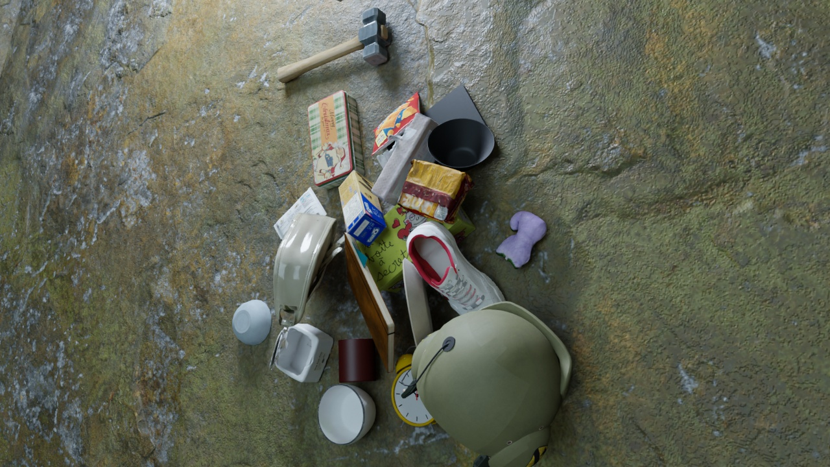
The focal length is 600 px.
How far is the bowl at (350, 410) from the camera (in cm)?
117.3
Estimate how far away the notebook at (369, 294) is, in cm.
113.5
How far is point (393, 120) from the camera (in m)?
1.21
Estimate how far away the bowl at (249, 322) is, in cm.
137.8
